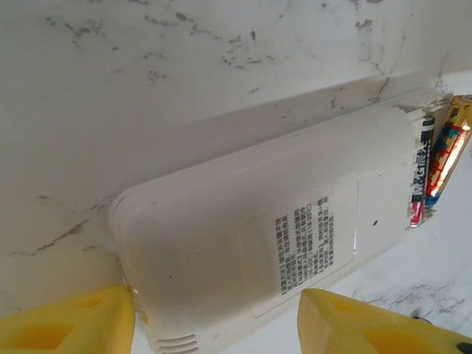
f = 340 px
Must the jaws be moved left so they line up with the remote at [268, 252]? no
